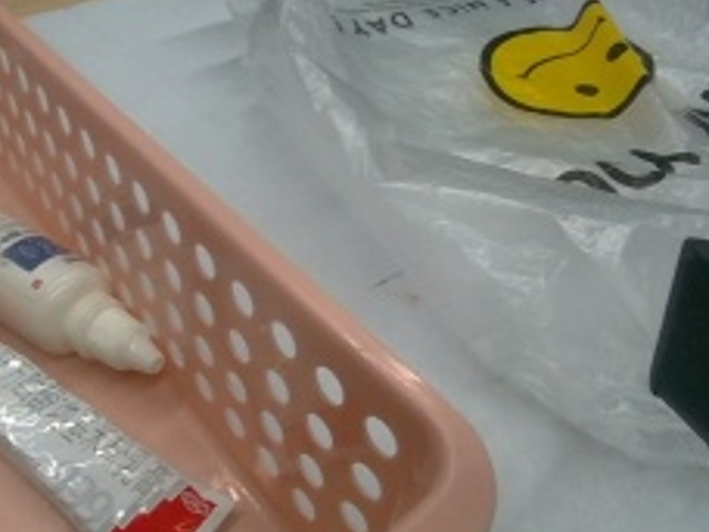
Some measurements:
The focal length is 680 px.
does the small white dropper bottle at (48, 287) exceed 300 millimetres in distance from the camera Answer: No.
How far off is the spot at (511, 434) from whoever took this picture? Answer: ~21.6 centimetres.
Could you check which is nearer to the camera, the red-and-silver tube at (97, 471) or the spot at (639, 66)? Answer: The red-and-silver tube at (97, 471).
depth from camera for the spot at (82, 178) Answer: ~20.0 centimetres.
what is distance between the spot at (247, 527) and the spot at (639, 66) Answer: ~31.1 centimetres.
